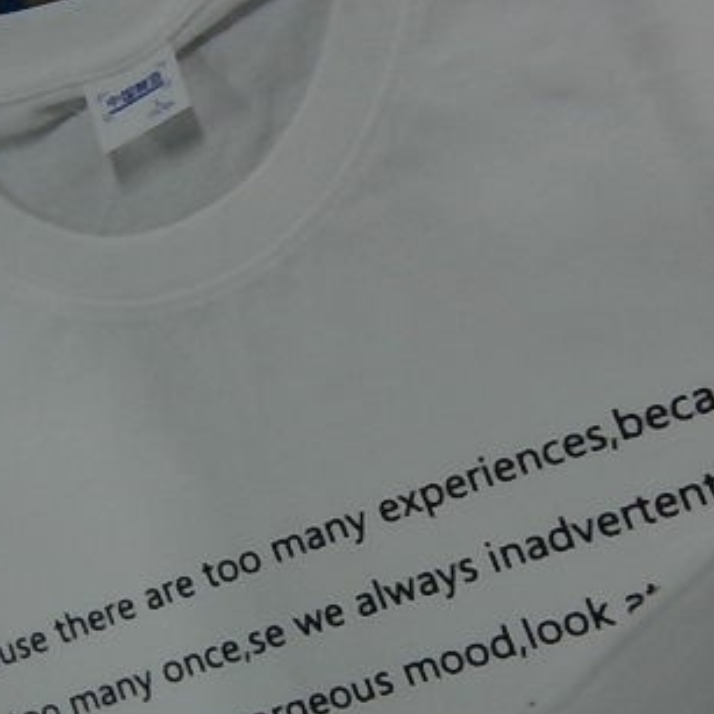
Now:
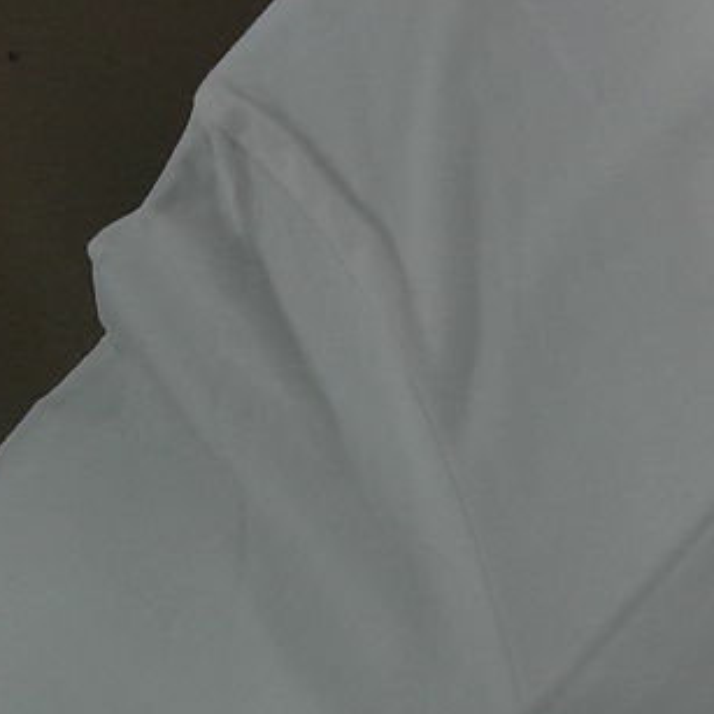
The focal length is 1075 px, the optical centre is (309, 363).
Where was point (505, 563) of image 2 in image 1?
out of view
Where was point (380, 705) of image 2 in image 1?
out of view
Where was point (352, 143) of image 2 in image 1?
out of view
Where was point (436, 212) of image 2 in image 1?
out of view
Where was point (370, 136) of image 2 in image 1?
out of view
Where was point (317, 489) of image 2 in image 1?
out of view
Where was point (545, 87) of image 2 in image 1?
out of view
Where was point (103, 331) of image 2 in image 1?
out of view
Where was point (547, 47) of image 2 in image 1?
out of view
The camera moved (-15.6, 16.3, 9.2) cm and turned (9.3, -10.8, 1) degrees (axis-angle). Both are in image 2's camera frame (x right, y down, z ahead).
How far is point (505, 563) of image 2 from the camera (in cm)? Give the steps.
Match in image 1: out of view, so can't triangulate
Estimated depth ≈ 28.0 cm
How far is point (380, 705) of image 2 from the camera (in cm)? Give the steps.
Match in image 1: out of view, so can't triangulate
Estimated depth ≈ 29.3 cm
